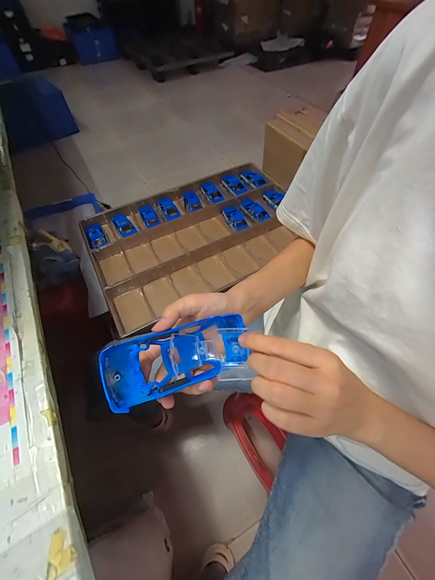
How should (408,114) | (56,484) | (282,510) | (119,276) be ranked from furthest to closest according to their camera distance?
(119,276) > (282,510) > (56,484) > (408,114)

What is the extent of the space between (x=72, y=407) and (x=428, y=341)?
1.00 metres

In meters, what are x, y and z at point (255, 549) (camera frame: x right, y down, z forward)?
(0.056, 0.383, 0.376)

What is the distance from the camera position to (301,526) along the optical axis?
35.6cm

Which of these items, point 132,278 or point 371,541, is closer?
point 371,541

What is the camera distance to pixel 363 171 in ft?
0.77

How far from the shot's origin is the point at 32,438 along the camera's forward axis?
0.803ft

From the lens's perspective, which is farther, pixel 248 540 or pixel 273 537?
pixel 248 540

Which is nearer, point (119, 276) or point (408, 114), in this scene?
point (408, 114)

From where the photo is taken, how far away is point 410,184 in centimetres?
19.1

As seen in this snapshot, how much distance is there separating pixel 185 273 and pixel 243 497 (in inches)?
28.20

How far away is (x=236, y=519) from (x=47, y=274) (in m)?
0.89

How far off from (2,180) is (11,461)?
19.56 inches

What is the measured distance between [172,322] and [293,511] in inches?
14.24

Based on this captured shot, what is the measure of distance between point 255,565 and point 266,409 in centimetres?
35.9

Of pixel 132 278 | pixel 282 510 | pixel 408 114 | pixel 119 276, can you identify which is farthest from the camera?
pixel 119 276

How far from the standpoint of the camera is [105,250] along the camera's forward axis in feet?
2.39

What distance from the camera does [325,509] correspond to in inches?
14.30

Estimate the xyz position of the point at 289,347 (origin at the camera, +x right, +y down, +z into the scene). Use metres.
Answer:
(0.053, 0.042, 0.186)

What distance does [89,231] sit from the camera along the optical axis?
77.2 cm

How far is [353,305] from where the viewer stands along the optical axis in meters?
0.27

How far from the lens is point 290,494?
39.1 cm

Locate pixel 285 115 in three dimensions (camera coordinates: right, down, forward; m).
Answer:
(0.225, -0.577, 0.843)
